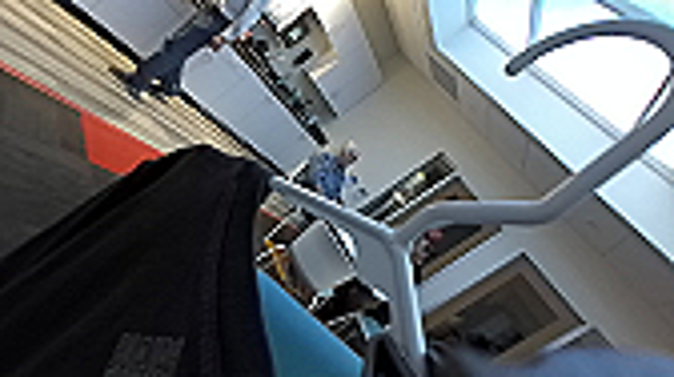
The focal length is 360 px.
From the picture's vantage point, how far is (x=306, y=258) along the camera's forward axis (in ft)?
9.923

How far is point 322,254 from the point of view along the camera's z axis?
299.6cm
